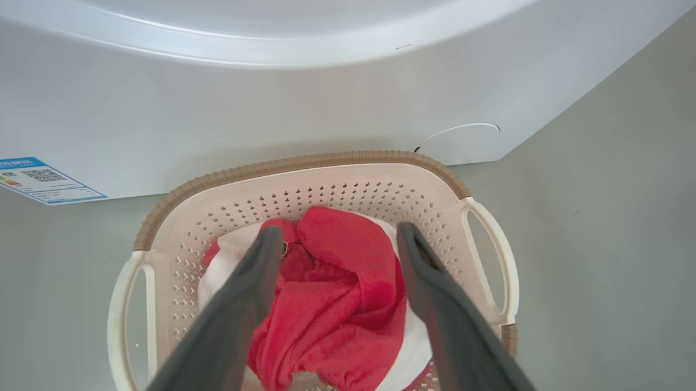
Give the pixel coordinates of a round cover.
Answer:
(458, 135)

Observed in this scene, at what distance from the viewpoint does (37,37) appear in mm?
135

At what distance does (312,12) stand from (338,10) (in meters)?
0.016

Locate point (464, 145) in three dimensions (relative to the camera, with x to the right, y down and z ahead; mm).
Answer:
(148, -63, 371)

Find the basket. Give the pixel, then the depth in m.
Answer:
(300, 163), 0.267 m

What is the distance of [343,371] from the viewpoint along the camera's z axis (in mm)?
210

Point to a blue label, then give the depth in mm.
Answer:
(28,178), 268 mm

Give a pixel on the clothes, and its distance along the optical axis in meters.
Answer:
(336, 308), 0.224 meters

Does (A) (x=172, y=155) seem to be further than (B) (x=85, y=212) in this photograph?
No

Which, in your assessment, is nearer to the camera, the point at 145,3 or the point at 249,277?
the point at 249,277

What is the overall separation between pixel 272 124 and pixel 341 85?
0.073m

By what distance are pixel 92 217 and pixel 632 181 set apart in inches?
31.01

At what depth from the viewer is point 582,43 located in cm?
21.5

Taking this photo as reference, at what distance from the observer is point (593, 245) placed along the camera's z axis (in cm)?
41.9

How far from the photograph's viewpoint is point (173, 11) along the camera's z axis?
0.153 metres

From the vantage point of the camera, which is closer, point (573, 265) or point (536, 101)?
point (536, 101)

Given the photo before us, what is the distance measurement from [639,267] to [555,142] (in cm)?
21.6

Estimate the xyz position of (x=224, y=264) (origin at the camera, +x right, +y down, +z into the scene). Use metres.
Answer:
(-0.109, 0.061, 0.263)

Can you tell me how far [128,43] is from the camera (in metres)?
0.156

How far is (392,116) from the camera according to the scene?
0.273 meters

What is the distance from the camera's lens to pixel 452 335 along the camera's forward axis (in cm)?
6.2
